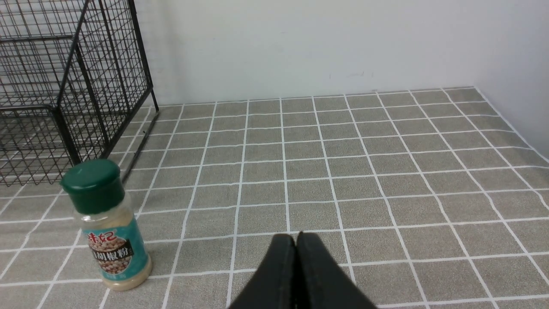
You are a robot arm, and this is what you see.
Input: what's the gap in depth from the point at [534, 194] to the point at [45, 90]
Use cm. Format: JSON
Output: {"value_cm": 17.9}
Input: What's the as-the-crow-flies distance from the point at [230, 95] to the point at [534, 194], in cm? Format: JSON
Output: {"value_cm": 39.6}
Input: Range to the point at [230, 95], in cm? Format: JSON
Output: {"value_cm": 57.2}
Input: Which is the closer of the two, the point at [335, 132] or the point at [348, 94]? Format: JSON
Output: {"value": "point at [335, 132]"}
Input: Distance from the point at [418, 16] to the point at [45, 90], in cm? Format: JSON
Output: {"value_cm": 52.1}
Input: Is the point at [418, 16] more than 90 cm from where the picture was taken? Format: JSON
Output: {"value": false}
